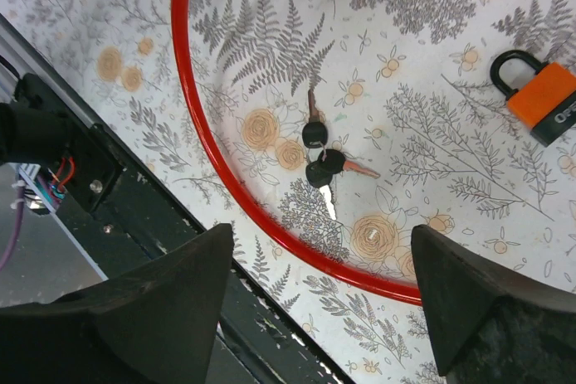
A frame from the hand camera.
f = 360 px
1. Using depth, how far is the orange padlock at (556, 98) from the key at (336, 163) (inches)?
about 6.6 inches
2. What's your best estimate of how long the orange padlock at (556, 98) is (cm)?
about 7.0 centimetres
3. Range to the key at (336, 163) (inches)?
about 12.2 inches
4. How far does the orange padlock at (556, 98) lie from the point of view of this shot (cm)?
about 24.3 centimetres
